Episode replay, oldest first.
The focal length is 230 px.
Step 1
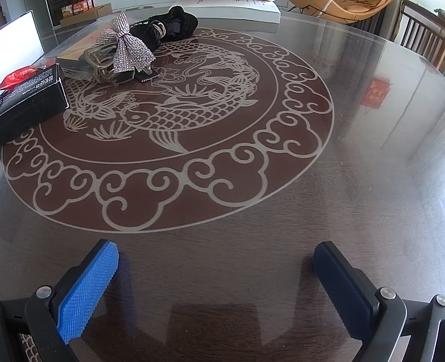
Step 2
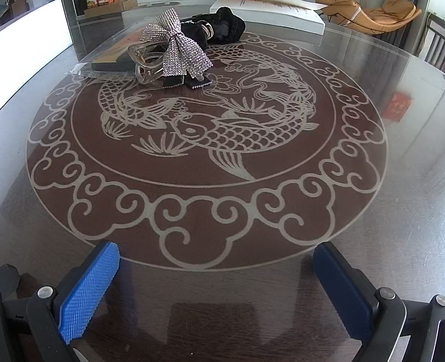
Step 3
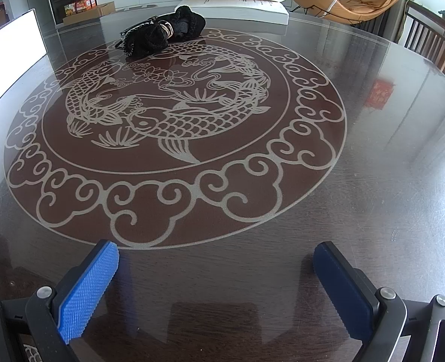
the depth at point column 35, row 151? 5.9 inches
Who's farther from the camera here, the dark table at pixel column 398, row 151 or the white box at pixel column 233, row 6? The white box
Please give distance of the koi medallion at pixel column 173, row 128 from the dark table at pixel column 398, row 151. 7.5 inches
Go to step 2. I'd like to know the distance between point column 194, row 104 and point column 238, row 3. 12.4 inches
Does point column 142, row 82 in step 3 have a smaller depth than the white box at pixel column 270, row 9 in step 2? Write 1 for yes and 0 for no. 1
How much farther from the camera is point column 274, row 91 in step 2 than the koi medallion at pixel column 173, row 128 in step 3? 1.3 inches
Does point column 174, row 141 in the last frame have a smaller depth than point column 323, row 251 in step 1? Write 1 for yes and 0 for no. 0
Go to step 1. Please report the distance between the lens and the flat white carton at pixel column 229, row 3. 13.2 inches
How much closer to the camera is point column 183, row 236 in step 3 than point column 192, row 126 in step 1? 1.9 inches
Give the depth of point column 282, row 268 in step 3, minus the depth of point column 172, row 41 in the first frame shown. -6.1 inches
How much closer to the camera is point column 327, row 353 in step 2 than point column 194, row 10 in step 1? 9.7 inches
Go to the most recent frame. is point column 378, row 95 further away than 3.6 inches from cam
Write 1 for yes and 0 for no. 1
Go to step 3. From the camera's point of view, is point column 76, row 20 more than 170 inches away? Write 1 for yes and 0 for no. 0
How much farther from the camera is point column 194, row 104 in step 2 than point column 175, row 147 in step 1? 1.1 inches
